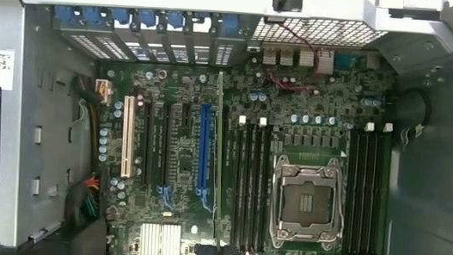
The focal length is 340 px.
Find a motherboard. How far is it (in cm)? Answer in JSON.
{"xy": [261, 158], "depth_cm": 37.1}
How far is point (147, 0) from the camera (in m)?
0.217
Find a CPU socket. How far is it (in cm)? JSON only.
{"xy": [305, 202], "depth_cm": 37.1}
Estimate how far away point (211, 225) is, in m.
0.374
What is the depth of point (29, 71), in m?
0.234
